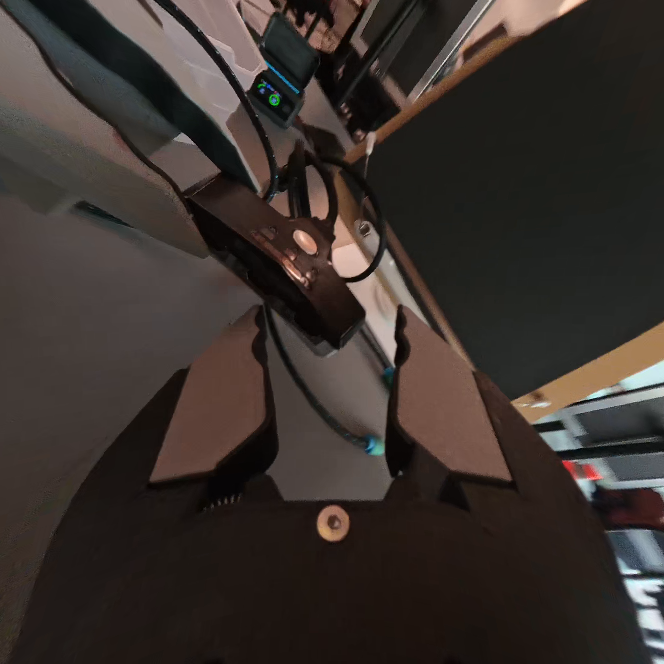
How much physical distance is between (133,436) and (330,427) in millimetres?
218

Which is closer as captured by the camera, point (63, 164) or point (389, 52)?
point (63, 164)

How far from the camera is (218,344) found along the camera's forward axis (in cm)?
10.3

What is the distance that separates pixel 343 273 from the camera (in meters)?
0.378

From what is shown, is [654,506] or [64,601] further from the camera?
[654,506]

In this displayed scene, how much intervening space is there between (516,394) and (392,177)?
250 millimetres

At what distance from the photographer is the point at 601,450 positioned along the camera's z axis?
0.650 m

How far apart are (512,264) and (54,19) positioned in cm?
32.2

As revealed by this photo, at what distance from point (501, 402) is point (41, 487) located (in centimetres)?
21.0

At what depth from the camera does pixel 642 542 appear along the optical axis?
1793mm

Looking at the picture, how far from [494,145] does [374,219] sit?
12.6 centimetres

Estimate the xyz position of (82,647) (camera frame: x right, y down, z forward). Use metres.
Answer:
(-0.033, 0.042, 0.037)

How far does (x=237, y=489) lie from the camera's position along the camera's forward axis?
6.8 cm

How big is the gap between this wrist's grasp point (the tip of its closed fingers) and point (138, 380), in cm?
13.8

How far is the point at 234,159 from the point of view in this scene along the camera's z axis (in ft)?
0.417

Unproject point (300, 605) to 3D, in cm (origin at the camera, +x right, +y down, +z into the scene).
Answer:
(-0.5, 4.0, 4.1)

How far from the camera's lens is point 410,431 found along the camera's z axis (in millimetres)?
71

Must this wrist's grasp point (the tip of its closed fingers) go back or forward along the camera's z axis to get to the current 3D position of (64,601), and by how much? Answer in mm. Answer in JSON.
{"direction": "back", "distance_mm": 109}

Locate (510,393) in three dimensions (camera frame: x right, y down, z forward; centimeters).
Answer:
(18.2, 6.3, 28.4)

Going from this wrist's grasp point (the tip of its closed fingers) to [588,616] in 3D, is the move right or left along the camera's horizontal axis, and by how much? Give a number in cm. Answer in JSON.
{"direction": "right", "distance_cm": 3.9}

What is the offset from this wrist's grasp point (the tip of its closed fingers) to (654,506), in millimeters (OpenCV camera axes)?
(2059, 1130, 1626)

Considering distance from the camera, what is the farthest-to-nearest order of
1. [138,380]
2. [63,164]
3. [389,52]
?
1. [389,52]
2. [138,380]
3. [63,164]

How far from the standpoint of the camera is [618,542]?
187.2cm

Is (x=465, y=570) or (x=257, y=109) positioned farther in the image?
(x=257, y=109)

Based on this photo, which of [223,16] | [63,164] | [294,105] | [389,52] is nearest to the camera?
[63,164]

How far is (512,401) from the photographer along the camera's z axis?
28.7 centimetres

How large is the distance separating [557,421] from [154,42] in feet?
10.978
